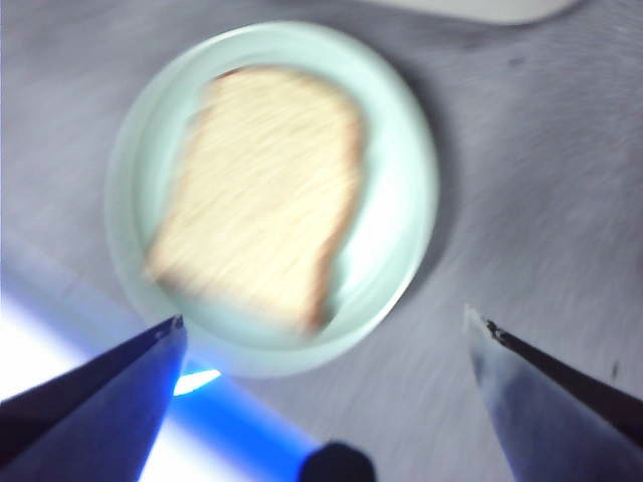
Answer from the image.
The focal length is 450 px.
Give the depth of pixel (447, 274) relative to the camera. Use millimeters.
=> 251 mm
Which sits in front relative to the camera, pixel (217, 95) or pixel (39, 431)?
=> pixel (39, 431)
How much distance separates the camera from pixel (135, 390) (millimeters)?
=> 77 mm
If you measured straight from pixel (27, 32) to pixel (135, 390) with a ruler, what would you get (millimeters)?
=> 398 mm
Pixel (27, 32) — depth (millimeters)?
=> 359 mm
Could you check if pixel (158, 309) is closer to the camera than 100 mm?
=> nope
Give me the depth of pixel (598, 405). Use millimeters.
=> 64 mm
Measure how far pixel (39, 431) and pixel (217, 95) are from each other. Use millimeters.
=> 247 mm
